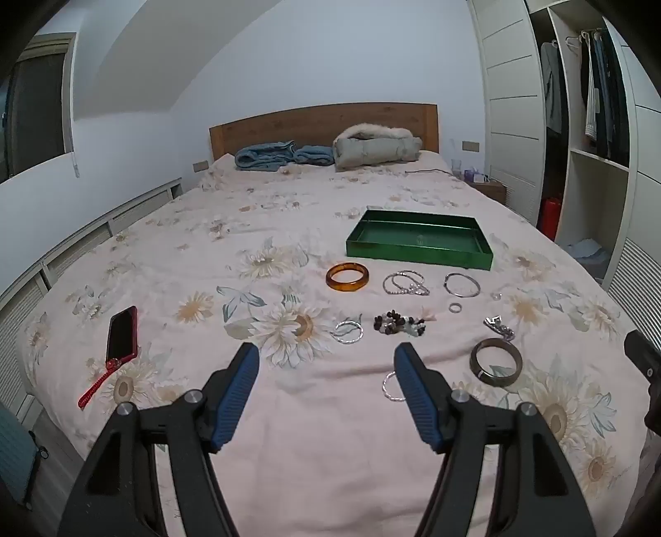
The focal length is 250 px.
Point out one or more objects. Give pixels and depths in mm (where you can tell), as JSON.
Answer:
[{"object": "thin silver bangle", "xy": [462, 284]}, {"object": "dark bead bracelet", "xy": [398, 323]}, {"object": "grey jacket", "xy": [378, 145], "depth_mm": 1347}, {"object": "amber bangle", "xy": [347, 276]}, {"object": "silver chain", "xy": [500, 326]}, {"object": "empty green tray", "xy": [419, 257], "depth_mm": 467}]

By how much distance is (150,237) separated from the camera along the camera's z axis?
813 mm

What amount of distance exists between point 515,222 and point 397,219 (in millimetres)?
399

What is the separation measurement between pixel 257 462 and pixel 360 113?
80.60 inches

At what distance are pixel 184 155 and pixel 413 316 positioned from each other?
2.459 meters

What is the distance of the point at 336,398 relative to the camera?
0.837 ft

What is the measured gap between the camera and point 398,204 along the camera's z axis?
0.800 metres

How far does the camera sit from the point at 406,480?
0.167 m

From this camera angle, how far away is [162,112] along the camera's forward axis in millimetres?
1560

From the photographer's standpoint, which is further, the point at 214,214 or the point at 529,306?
the point at 214,214

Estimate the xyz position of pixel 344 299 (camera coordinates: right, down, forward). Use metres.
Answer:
(0.027, 0.033, 0.400)

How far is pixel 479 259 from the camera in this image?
1.389 ft

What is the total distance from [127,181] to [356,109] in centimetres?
183.7

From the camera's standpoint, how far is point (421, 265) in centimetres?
46.5

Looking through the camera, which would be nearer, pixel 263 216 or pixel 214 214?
pixel 263 216

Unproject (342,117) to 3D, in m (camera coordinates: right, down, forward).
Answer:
(0.113, -1.221, 1.655)

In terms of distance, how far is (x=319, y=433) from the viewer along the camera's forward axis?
22.0 cm

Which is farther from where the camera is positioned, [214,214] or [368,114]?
[368,114]
